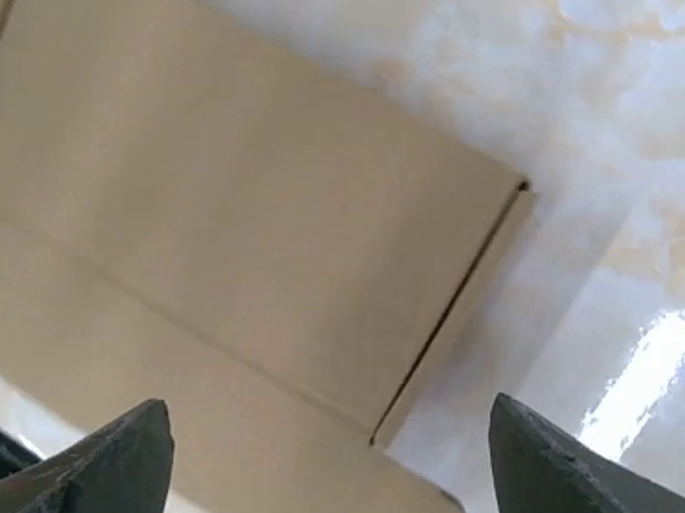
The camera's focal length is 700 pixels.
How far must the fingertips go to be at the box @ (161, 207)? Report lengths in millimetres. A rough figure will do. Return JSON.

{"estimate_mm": 104}

